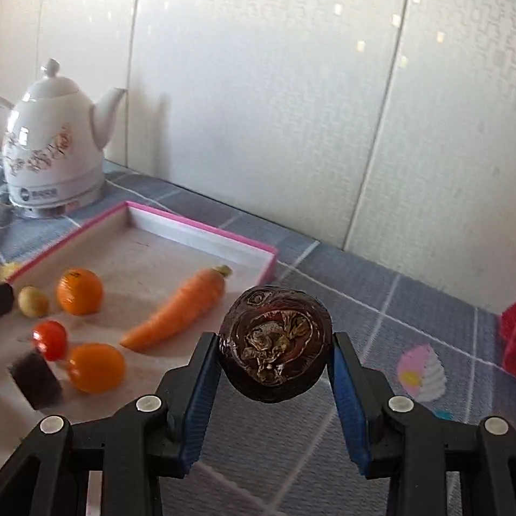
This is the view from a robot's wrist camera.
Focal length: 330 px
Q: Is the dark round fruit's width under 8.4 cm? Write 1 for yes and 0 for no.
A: 1
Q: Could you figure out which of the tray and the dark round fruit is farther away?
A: the tray
